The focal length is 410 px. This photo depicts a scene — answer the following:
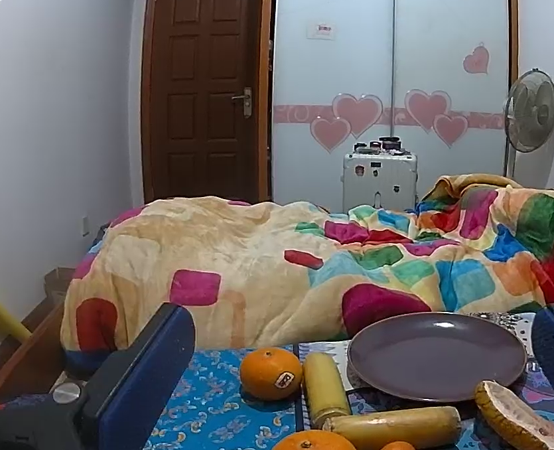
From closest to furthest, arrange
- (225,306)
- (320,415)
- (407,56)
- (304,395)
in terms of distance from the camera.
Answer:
(320,415) → (304,395) → (225,306) → (407,56)

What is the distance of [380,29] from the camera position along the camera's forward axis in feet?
6.818

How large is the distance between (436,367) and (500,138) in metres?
2.253

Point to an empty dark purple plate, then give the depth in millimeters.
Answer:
(436, 355), 428 millimeters

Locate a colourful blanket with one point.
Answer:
[363, 260]

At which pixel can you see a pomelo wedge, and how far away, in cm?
[523, 429], 24.7 cm

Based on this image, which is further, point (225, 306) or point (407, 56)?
point (407, 56)

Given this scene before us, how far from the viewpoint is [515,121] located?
1667 millimetres

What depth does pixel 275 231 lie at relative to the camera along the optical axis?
3.486 ft

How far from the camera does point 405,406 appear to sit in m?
0.356

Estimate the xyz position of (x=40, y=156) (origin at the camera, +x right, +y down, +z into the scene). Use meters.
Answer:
(-1.107, -0.278, 1.629)

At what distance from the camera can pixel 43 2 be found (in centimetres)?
143.2

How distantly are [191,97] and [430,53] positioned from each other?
164.1 cm

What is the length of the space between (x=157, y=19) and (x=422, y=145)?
2.068m

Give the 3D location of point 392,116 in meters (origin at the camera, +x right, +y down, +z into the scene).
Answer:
(0.647, -0.619, 2.198)

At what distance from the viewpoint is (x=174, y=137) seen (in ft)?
9.306

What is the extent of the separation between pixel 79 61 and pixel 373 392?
220.5cm

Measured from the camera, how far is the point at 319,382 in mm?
367

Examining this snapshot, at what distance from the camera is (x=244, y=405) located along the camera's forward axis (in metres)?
0.377

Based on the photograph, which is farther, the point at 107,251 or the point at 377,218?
the point at 377,218
